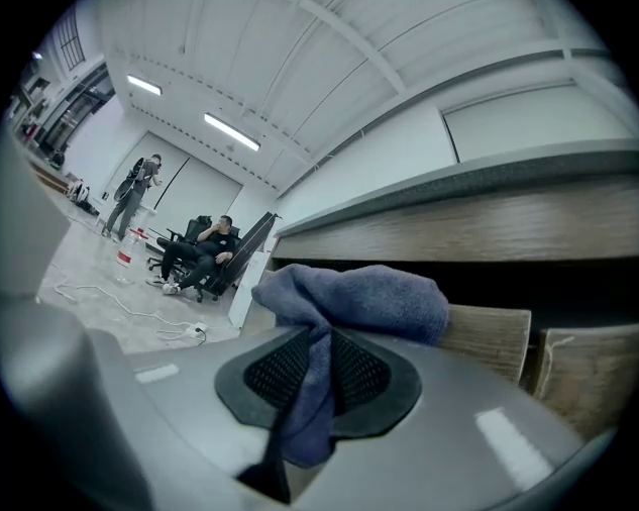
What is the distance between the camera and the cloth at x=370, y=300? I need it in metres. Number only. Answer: 0.083
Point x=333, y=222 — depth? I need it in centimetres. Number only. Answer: 18.7
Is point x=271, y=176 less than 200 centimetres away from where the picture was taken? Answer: No
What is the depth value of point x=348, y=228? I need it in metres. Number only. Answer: 0.157
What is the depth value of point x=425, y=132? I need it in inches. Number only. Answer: 31.4
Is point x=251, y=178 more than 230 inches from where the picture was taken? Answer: No
